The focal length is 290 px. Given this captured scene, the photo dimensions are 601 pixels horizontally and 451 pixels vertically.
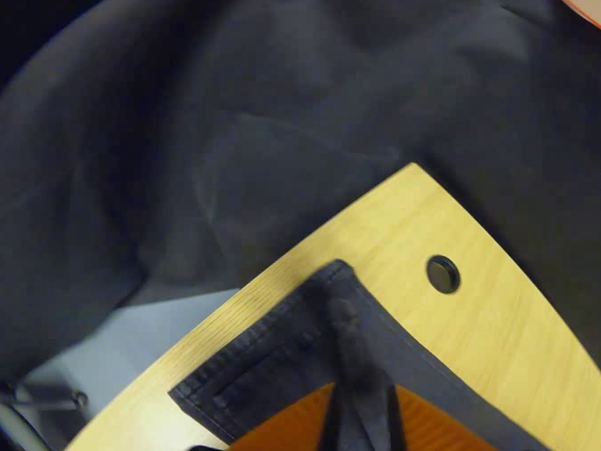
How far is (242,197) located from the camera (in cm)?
66.0

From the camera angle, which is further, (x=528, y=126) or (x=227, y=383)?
(x=528, y=126)

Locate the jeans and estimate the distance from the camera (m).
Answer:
[272,359], 0.229 m

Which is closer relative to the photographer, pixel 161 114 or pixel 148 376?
pixel 148 376

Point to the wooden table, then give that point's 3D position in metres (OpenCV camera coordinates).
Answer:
(513,332), at (0.323, 0.181, 0.319)

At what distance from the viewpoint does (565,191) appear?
285mm

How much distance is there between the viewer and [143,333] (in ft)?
2.72

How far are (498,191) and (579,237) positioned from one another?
0.17 m

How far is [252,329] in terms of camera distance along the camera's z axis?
24.4 cm

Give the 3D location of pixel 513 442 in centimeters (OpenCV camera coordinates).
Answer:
(27.4, 33.6, 19.6)

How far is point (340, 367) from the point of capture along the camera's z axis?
24.0 cm

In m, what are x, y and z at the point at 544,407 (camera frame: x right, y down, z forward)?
(0.373, 0.324, 0.237)

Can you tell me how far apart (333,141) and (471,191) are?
0.28 metres

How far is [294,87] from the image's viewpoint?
18.76 inches

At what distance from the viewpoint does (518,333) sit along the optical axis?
0.32 m

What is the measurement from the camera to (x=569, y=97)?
213mm

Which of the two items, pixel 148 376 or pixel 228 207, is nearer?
pixel 148 376

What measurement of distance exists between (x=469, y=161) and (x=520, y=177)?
0.304 feet

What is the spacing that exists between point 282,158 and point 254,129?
94 millimetres

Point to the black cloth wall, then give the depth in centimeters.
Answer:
(334,81), 44.9 centimeters
